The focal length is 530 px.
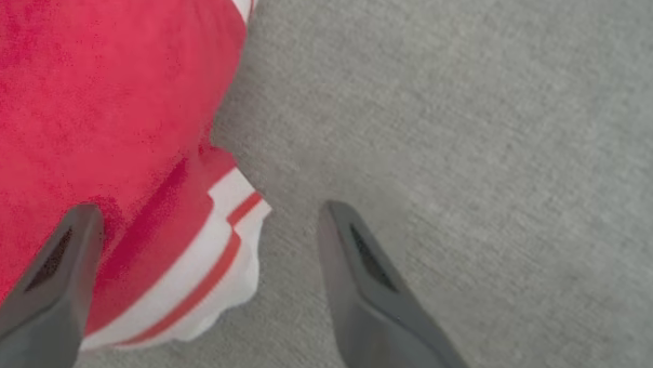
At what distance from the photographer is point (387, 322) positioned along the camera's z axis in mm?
85

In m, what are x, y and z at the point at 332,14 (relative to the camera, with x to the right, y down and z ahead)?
(0.002, -0.059, 0.188)

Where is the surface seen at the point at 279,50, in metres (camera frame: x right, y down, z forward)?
(-0.016, -0.045, 0.183)

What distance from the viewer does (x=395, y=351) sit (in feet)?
0.267

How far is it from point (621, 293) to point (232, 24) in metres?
0.141

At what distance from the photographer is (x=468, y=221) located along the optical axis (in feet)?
0.601

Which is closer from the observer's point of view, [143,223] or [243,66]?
[143,223]

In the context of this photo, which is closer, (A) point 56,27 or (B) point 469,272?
(A) point 56,27

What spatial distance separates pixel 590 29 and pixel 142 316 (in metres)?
0.175

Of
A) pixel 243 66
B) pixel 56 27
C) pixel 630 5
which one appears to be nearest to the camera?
pixel 56 27

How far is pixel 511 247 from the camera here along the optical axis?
184 millimetres

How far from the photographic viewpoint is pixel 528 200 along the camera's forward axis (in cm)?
18.7

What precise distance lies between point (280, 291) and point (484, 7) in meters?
0.119

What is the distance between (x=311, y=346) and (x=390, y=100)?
0.269ft

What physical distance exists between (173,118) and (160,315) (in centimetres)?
4.7

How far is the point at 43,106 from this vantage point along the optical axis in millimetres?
105

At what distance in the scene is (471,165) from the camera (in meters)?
0.186

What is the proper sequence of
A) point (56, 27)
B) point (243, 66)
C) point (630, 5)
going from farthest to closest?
point (630, 5)
point (243, 66)
point (56, 27)

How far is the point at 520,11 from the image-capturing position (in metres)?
0.200

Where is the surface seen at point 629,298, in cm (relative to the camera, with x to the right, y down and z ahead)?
(8.7, 3.3, 18.8)

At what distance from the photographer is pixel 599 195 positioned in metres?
0.191

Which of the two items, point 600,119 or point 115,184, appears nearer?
point 115,184

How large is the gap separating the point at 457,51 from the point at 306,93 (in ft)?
0.174
